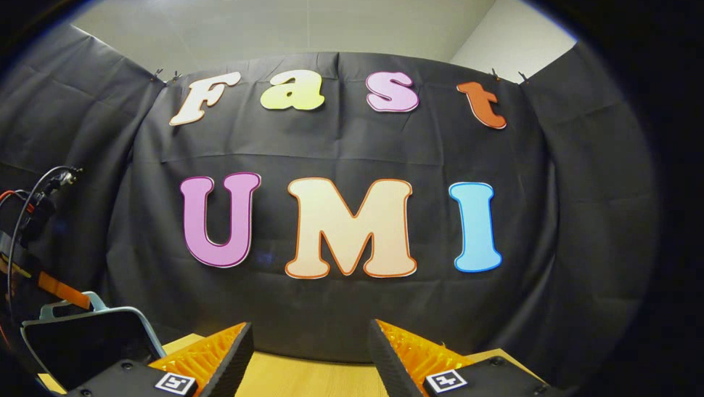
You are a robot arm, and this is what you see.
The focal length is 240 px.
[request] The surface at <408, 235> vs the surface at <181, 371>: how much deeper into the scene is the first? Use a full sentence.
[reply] Behind the surface at <181, 371>, at a greater camera distance, sits the surface at <408, 235>, by 0.623 m.
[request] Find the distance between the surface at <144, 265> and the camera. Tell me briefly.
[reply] The camera depth at the surface at <144, 265> is 0.581 m.
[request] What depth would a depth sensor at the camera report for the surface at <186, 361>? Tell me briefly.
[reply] The surface at <186, 361> sits 0.064 m from the camera.
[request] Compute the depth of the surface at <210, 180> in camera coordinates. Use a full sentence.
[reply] From the look of it, the surface at <210, 180> is 0.669 m from the camera.
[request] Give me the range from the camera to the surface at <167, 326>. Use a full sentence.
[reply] Looking through the camera, the surface at <167, 326> is about 0.540 m away.
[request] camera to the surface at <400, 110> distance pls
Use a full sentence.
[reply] The range from the camera to the surface at <400, 110> is 0.817 m.
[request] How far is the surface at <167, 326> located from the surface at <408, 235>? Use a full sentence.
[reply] The Euclidean distance from the surface at <167, 326> to the surface at <408, 235> measures 0.967 m.
